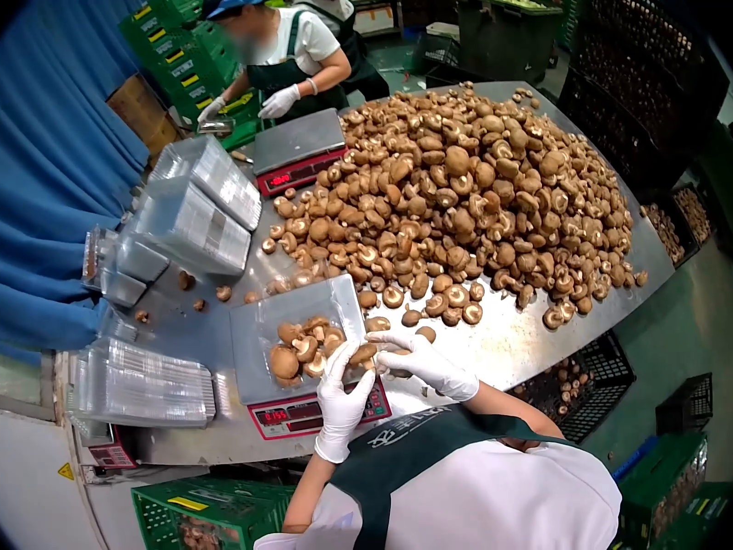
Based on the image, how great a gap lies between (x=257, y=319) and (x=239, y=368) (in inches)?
4.62

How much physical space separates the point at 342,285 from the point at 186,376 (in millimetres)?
432

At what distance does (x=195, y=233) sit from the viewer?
507 mm

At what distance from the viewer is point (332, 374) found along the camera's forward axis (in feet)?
1.206

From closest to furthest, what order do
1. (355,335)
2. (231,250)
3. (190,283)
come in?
(355,335)
(231,250)
(190,283)

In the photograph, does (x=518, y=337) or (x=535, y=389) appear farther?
(x=535, y=389)

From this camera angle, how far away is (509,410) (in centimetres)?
34.9

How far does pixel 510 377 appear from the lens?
0.542 meters

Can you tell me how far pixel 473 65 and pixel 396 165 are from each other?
8.731ft

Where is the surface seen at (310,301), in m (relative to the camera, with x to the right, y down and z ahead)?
(-0.109, 0.052, 0.541)

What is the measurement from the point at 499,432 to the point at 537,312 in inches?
15.86

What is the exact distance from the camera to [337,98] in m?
0.961

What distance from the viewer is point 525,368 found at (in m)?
0.547

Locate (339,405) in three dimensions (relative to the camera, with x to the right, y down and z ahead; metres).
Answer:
(-0.035, 0.175, 0.351)

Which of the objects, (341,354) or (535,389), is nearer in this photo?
(341,354)

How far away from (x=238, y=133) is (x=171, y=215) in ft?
4.010

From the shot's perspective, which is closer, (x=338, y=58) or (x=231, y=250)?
(x=231, y=250)

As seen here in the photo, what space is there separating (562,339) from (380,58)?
328.1 centimetres

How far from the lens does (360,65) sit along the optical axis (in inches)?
52.19

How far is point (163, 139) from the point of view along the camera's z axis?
1.276 metres

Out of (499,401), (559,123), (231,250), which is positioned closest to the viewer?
(499,401)

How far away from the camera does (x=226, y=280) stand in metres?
0.764

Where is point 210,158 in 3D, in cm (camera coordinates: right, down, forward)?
(-34.9, -26.5, 52.5)
